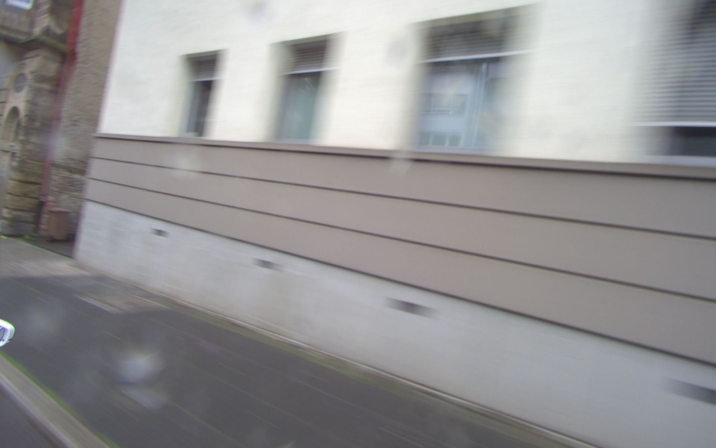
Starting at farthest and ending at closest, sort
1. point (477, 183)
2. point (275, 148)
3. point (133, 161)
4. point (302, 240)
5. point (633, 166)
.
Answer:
point (133, 161) → point (275, 148) → point (302, 240) → point (477, 183) → point (633, 166)

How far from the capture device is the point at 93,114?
37.3ft

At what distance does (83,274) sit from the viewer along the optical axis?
265 inches

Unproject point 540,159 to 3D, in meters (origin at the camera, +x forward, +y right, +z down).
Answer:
(3.24, 1.59, -0.63)

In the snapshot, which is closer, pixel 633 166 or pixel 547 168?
pixel 633 166

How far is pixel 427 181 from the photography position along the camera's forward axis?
3770 millimetres

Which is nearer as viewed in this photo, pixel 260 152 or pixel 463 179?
pixel 463 179

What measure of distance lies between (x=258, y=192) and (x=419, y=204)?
2.37 m

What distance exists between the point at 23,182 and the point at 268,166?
962cm

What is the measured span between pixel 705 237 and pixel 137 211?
295 inches

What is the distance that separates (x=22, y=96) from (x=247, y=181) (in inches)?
398

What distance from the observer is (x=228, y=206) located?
5.28 meters

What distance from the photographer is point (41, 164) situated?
34.3 feet

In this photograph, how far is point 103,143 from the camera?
7.39 m

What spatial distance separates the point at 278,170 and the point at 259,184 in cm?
36

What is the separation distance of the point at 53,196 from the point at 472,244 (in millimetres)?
12490

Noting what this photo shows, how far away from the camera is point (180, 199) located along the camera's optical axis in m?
5.89

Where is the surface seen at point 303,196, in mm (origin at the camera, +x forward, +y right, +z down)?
(4599, -703, -451)

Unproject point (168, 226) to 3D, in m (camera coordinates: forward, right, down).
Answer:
(6.06, -3.15, -0.13)

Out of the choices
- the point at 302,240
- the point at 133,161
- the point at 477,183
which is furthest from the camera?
the point at 133,161

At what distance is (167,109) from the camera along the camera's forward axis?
6.35 meters

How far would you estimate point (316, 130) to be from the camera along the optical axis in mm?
5197

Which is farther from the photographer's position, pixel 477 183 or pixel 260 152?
pixel 260 152
